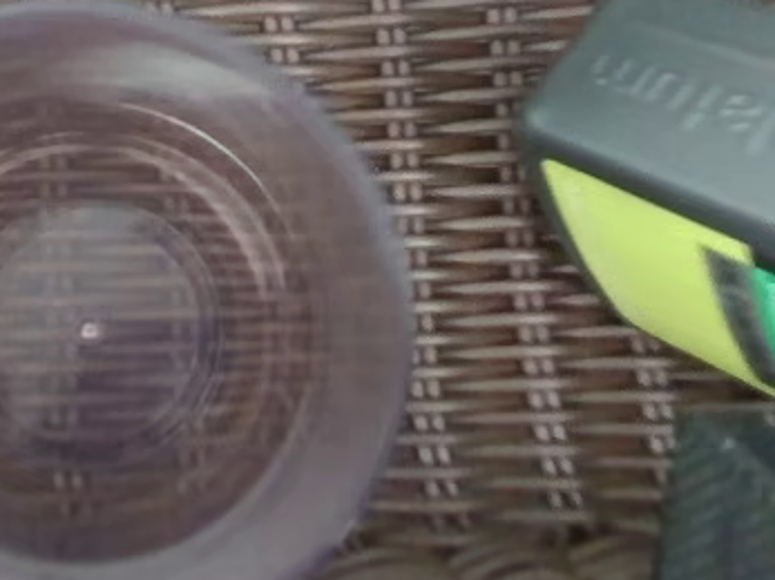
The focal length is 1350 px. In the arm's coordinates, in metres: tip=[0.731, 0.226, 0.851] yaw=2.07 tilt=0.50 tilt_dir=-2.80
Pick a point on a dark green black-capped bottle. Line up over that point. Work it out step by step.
Dark green black-capped bottle: pixel (715, 208)
Where the gripper would land: (162, 367)
Gap right in the image ≈ 0.073 m
Gap up in the image ≈ 0.025 m
Image right, in the arm's axes = (cos(yaw), sin(yaw)) = (cos(2.07), sin(2.07)) = (-0.479, 0.878)
Image up, in the arm's axes = (-sin(yaw), cos(yaw)) = (-0.878, -0.479)
Move = gap right · image right + gap up · image up = 0.073 · (-0.479, 0.878) + 0.025 · (-0.878, -0.479) = (-0.057, 0.052) m
Target = tip + move = (0.731, 0.226) + (-0.057, 0.052) = (0.674, 0.278) m
Length of the move = √((-0.057)² + 0.052²) = 0.077 m
Lined up to begin with (within 0.02 m)? 0.077 ≥ 0.02, so no
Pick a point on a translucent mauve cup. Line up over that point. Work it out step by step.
Translucent mauve cup: pixel (68, 320)
Where the gripper would land: (162, 367)
Gap right in the image ≈ -0.017 m
Gap up in the image ≈ 0.009 m
Image right, in the arm's axes = (cos(yaw), sin(yaw)) = (cos(2.07), sin(2.07)) = (-0.479, 0.878)
Image up, in the arm's axes = (-sin(yaw), cos(yaw)) = (-0.878, -0.479)
Move = gap right · image right + gap up · image up = -0.017 · (-0.479, 0.878) + 0.009 · (-0.878, -0.479) = (0.000, -0.019) m
Target = tip + move = (0.731, 0.226) + (0.000, -0.019) = (0.731, 0.207) m
Length of the move = √(0.000² + (-0.019)²) = 0.019 m
Lined up to begin with (within 0.02 m)? 0.019 < 0.02, so yes
